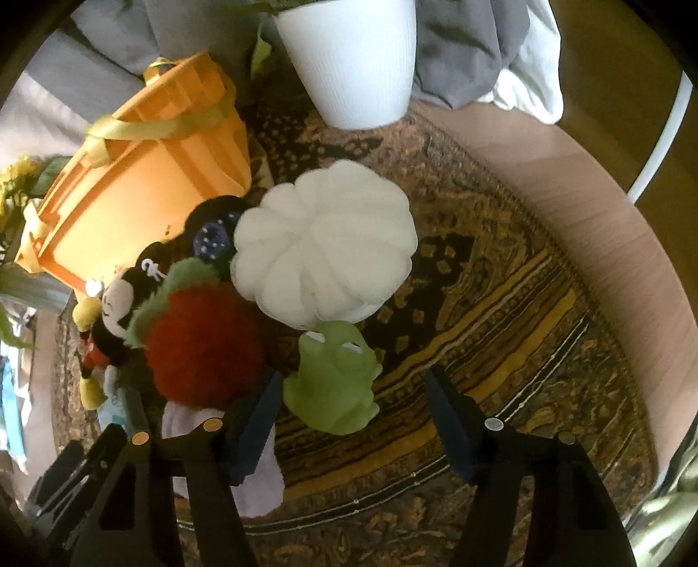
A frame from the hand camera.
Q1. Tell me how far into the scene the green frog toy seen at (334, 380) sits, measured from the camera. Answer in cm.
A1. That's 12.0 cm.

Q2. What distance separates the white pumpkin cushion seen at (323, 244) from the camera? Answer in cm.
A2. It's about 12.4 cm away.

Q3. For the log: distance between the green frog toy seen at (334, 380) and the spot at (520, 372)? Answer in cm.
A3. Around 11.0 cm, point to point.

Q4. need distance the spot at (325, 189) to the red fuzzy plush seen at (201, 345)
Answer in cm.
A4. 10.5 cm or so.

